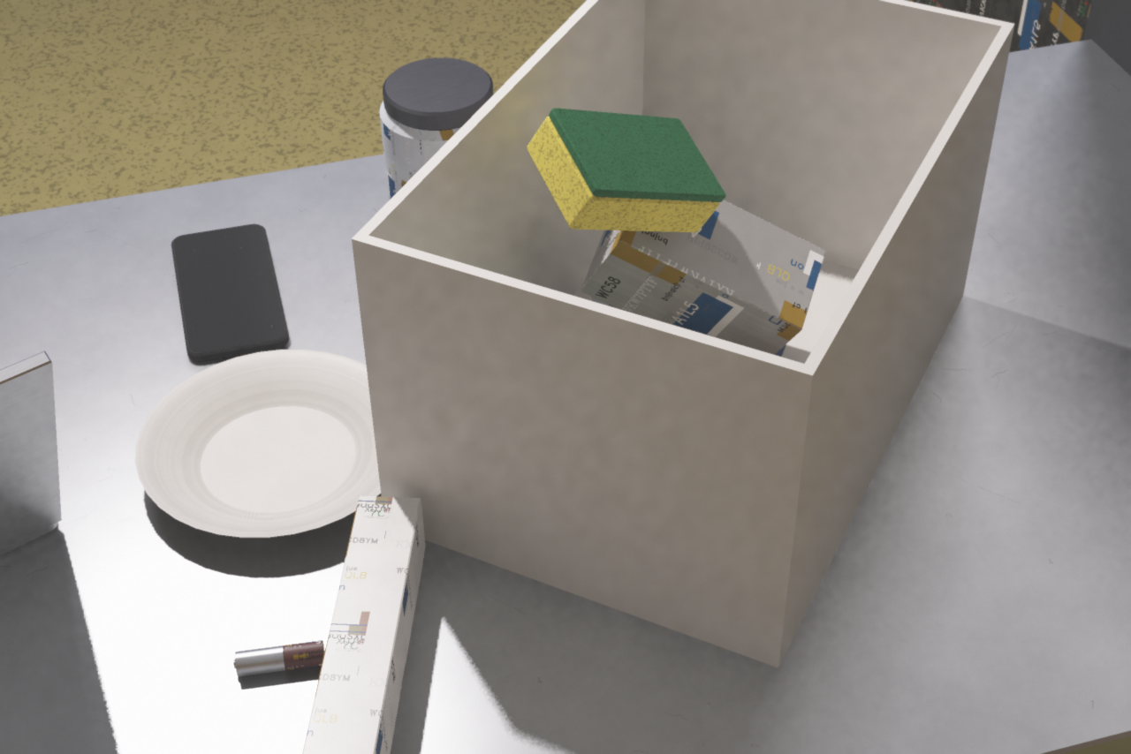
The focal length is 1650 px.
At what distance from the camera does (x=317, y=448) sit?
107.6 centimetres

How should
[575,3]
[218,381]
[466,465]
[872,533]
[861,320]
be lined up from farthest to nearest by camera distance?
1. [575,3]
2. [218,381]
3. [872,533]
4. [466,465]
5. [861,320]

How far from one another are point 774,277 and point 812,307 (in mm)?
163

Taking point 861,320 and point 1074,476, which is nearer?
point 861,320

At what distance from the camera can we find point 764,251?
1034 mm

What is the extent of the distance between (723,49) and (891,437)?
0.297 metres

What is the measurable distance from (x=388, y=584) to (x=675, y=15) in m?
0.467

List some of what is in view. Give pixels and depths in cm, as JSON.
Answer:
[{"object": "sponge", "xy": [625, 171], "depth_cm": 94.7}, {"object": "box", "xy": [712, 278], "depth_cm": 101.3}]

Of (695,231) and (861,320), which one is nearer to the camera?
(861,320)

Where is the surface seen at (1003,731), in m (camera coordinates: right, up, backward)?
(0.240, -0.194, -0.906)

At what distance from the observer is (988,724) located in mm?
909

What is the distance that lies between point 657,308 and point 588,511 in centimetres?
17.6

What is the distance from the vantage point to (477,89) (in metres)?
1.163

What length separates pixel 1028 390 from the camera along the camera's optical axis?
1118mm

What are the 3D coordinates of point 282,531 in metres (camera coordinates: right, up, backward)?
(-0.171, -0.093, -0.996)

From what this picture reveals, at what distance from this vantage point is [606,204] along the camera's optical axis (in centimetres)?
93.7

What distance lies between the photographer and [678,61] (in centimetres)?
117.8

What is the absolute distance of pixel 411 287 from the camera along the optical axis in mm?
886
